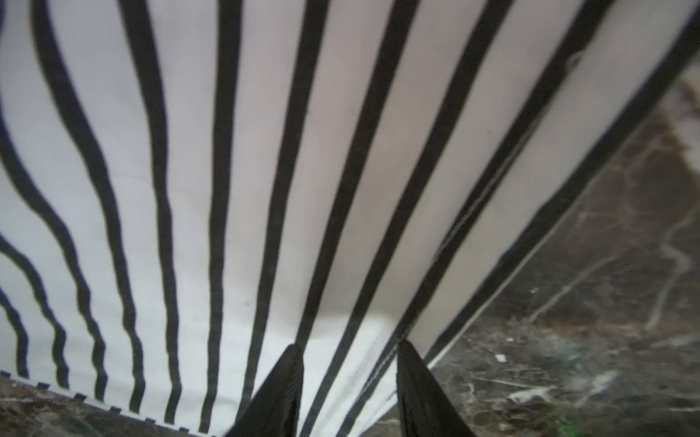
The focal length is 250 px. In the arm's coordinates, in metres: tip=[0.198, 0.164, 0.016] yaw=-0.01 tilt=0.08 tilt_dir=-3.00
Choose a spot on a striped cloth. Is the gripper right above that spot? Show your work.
Striped cloth: at (278, 173)
Spot straight below the gripper: (352, 334)
Gap right in the picture ≈ -0.023 m
Gap up in the picture ≈ 0.065 m
Picture right, in the arm's axes = (cos(yaw), sin(yaw)) = (cos(-0.01), sin(-0.01)) = (1.000, -0.010)
Picture up, in the arm's axes = (-sin(yaw), cos(yaw)) = (0.010, 1.000)
Move = gap right × picture right + gap up × picture up = -0.023 × (1.000, -0.010) + 0.065 × (0.010, 1.000) = (-0.022, 0.065) m
Target = tip + move = (0.198, 0.164) + (-0.022, 0.065) = (0.176, 0.229) m
Length of the move = √((-0.022)² + 0.065²) = 0.069 m
Lined up (within 0.02 m)? 0.069 ≥ 0.02, so no
